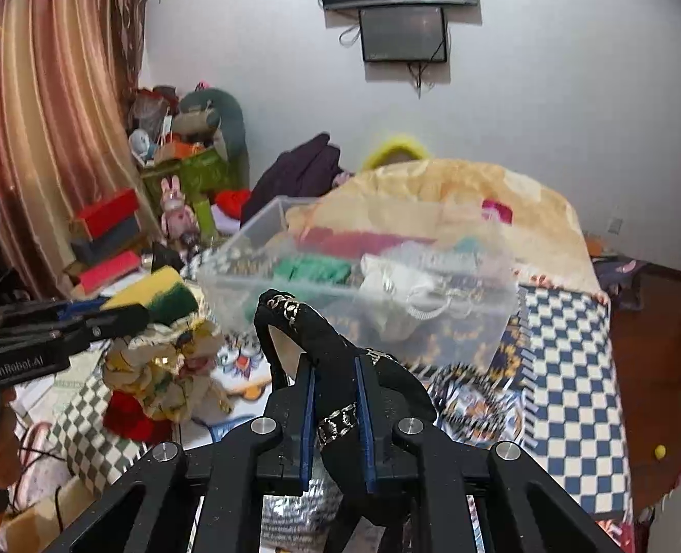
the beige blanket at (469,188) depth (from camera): 753 millimetres
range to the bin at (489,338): 204 millimetres
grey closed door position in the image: Not in the image
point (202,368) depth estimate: 201 millimetres
